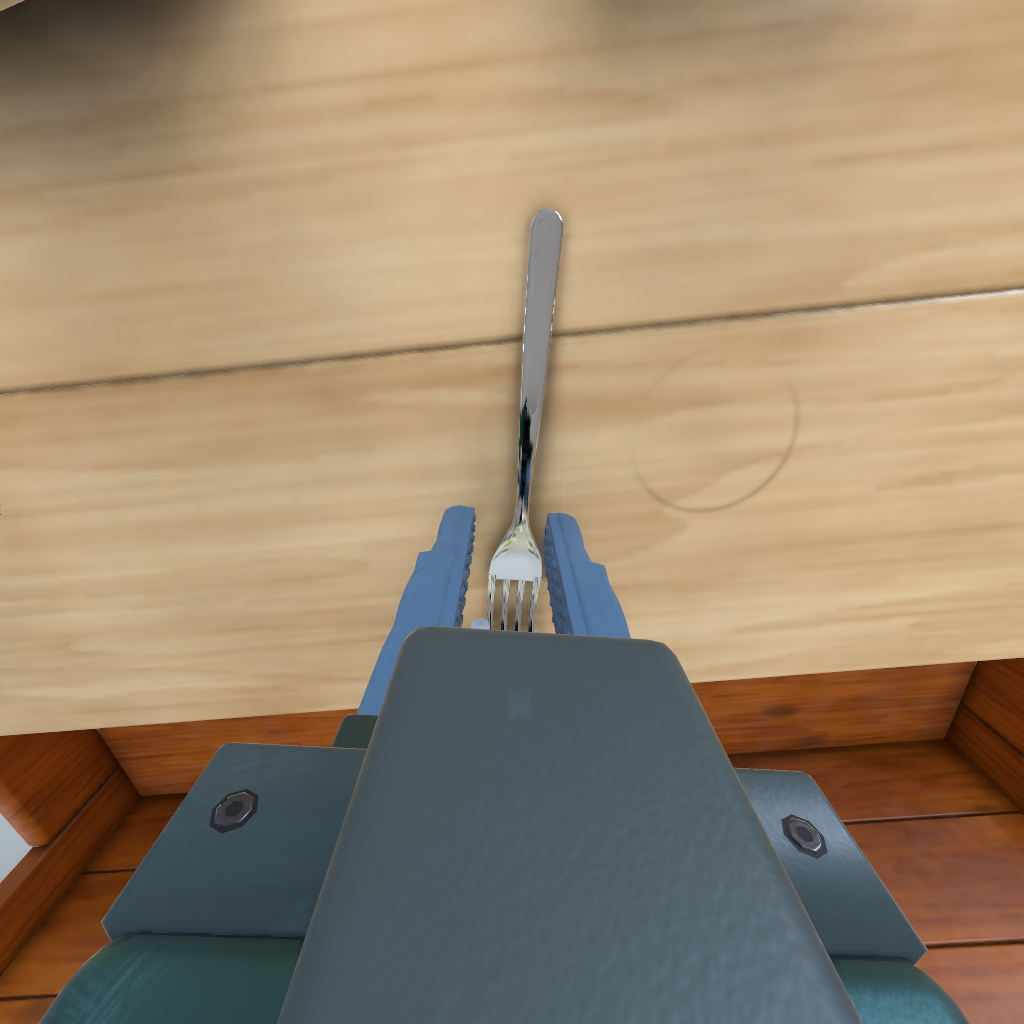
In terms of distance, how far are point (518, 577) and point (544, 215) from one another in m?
0.144

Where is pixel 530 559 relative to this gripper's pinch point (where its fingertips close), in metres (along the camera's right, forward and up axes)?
(0.009, 0.028, -0.015)

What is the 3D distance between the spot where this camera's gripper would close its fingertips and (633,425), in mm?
68

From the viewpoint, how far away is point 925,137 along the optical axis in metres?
0.144

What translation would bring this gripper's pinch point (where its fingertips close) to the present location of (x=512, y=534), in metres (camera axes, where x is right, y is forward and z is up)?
(0.001, 0.019, -0.003)

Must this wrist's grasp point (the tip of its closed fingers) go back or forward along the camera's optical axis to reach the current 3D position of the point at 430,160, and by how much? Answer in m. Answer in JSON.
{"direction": "back", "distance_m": 0.023}

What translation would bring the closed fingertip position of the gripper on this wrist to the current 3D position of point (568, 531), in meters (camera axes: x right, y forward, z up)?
(0.020, -0.019, 0.000)

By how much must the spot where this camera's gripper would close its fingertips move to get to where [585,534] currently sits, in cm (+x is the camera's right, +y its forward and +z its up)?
(3.5, 3.2, -0.4)

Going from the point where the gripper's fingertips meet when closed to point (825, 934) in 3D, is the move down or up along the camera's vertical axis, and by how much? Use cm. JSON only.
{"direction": "down", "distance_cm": 3.6}

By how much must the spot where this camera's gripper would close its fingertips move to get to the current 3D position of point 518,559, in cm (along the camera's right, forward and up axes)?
(0.4, 2.9, -1.5)

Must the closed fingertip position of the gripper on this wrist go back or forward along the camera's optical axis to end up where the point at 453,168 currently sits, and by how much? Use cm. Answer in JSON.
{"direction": "back", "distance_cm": 2.2}

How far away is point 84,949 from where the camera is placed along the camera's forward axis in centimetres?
55.4

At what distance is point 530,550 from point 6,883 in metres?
0.890

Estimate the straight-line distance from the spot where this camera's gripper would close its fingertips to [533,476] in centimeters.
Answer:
3.2

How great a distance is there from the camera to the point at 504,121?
0.141m

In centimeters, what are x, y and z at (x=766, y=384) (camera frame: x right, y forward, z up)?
(10.2, 17.5, 5.1)

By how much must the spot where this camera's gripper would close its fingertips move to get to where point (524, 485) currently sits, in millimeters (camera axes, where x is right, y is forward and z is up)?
(6, 11, 18)

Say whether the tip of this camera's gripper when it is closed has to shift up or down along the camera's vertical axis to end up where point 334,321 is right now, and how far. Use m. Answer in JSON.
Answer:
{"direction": "up", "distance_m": 0.079}

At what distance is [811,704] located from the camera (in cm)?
66.2

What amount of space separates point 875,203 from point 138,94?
24.6 cm
